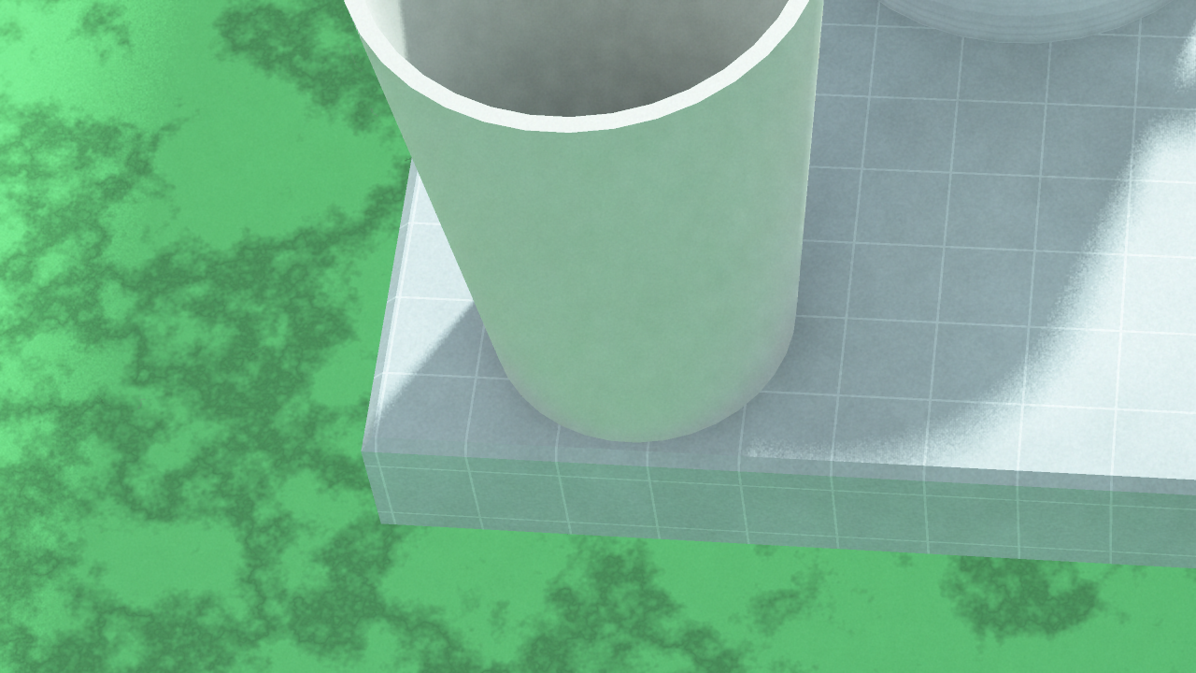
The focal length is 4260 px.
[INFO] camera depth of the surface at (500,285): 725 millimetres
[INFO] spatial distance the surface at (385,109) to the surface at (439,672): 266 millimetres
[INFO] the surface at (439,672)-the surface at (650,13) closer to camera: the surface at (650,13)
